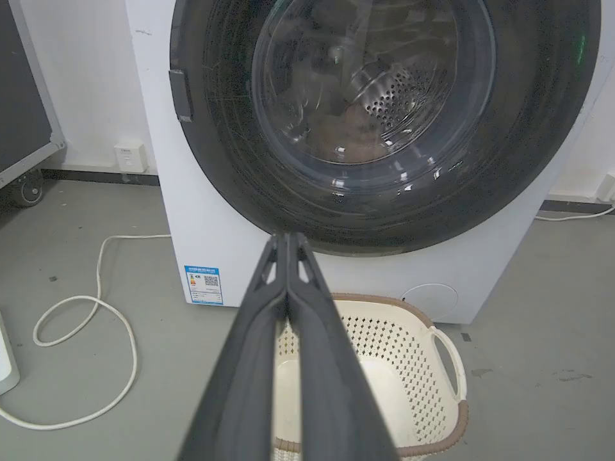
The camera sees the surface at [548, 221] at a depth of 1078 mm.
Judging by eye, the surface at [524, 122] is 385 mm from the camera.
The surface at [246, 133] and the surface at [524, 122] are 356 mm apart.
The vector from the surface at [613, 156] to the surface at [507, 443] has a length of 1032 mm.
The distance between the lens and the surface at [613, 156] is 1025 mm.
The surface at [529, 208] and the surface at [250, 137] are 449 mm apart.
Measured from the camera, the surface at [246, 133] is 435 mm away.
